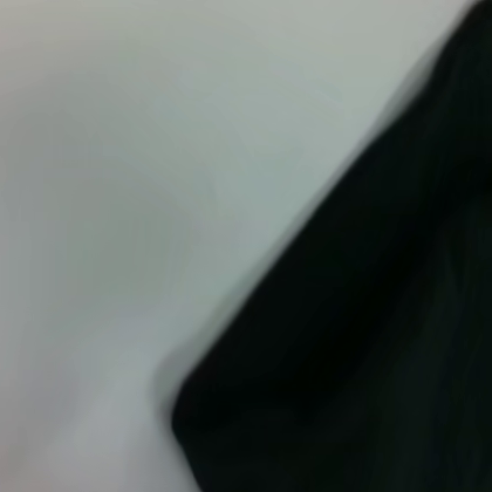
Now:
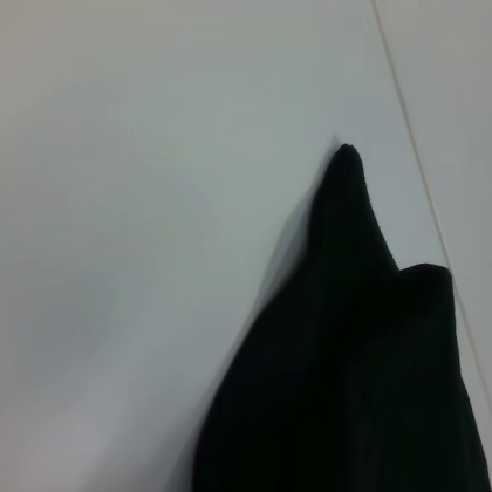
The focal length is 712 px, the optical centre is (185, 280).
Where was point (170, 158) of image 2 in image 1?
out of view
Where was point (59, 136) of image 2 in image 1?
out of view
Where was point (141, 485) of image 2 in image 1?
[229, 278]
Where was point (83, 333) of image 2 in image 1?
[207, 103]
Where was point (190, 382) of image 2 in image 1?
[292, 193]
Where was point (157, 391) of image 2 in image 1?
[261, 191]
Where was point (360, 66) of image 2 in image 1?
out of view
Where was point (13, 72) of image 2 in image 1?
out of view
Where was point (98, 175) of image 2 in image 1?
out of view
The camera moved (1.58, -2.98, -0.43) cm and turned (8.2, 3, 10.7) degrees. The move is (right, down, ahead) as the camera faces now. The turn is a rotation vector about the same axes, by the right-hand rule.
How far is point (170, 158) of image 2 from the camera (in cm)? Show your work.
Same point in image 1: out of view, so can't triangulate
Depth by eye ≈ 20.5 cm
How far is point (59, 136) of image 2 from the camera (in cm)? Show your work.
Same point in image 1: out of view, so can't triangulate
Depth by eye ≈ 17.0 cm
